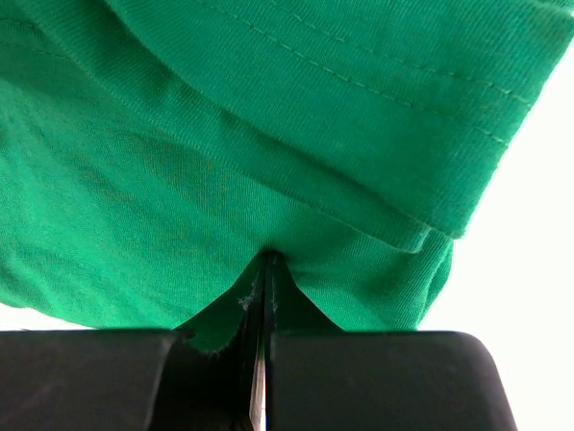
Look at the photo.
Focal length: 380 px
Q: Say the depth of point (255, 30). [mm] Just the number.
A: 88
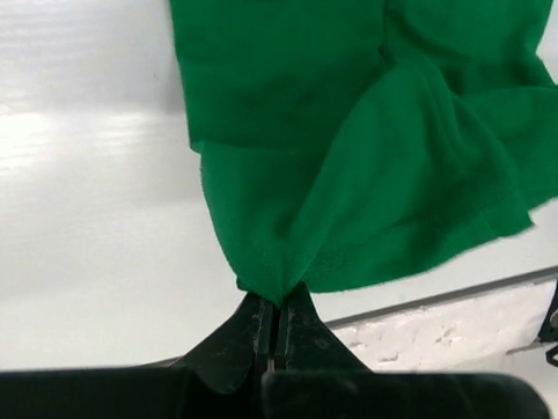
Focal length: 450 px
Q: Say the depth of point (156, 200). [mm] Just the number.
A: 255
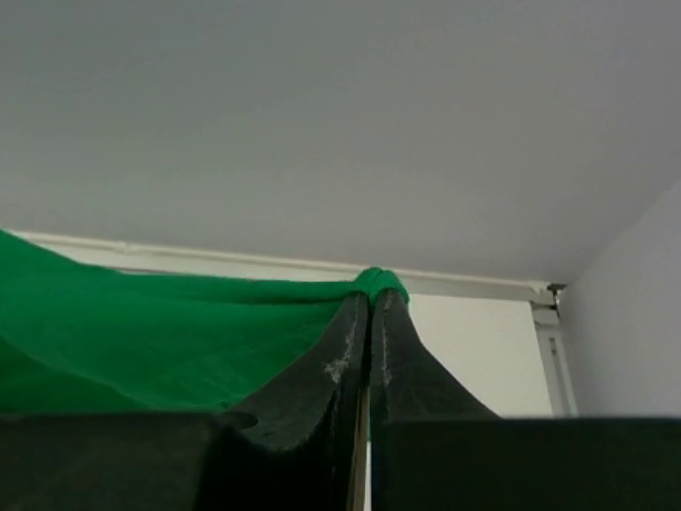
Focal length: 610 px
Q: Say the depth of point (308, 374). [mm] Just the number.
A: 95
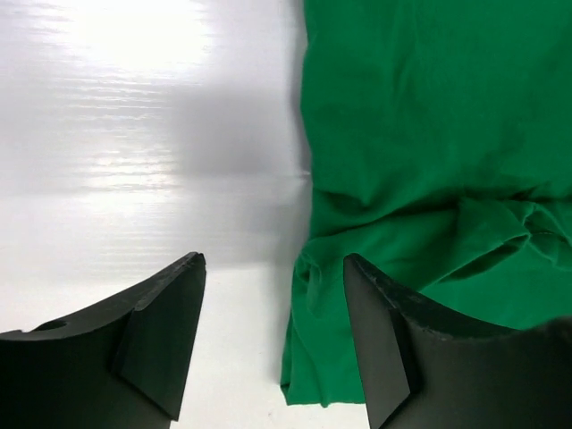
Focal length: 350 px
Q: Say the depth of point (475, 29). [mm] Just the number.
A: 146
